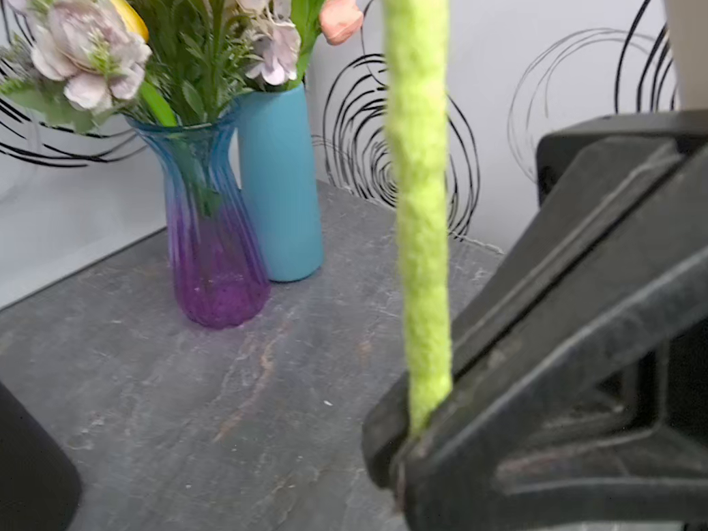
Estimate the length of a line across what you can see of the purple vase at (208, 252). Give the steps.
Physical size ≈ 20.7 cm
Opposite edges: (183, 126), (224, 326)
Apparent size = √((224 − 183)² + (326 − 126)²) = 204 px
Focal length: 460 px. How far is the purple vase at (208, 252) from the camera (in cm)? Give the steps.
Depth = focal length × physical size ÷ apparent size = 460 × 20.7 ÷ 204 = 46.7 cm
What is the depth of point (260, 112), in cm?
46.3
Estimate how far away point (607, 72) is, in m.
0.523
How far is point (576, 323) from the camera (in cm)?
6.8
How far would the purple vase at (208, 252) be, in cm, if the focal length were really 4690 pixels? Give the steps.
Depth = focal length × physical size ÷ apparent size = 4690 × 20.7 ÷ 204 = 475.9 cm
